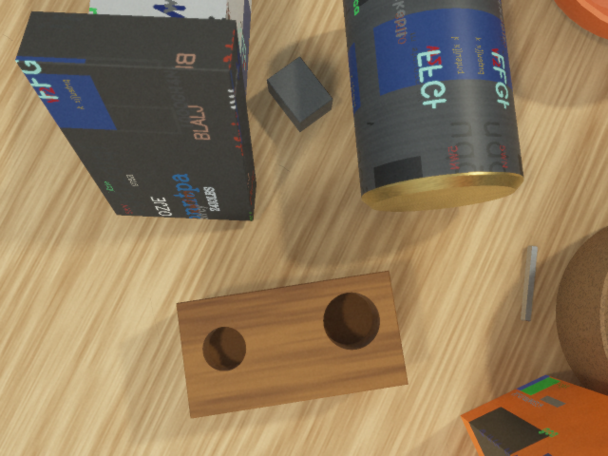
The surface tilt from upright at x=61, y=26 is 72°.
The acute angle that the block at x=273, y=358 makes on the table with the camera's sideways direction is 9°.
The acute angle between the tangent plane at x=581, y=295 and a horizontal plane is 88°.
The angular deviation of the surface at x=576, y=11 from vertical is 16°.
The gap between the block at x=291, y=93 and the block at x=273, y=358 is 8.2 centimeters.
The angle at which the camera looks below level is 83°.
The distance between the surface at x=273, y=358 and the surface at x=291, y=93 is 13.4 centimeters.
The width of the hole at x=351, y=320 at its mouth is 2.5 centimeters.
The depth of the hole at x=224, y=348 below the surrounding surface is 1.7 centimeters.
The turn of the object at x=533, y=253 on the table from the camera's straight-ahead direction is 7°.
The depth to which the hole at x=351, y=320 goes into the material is 2.7 centimeters.
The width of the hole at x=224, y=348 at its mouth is 1.9 centimeters.
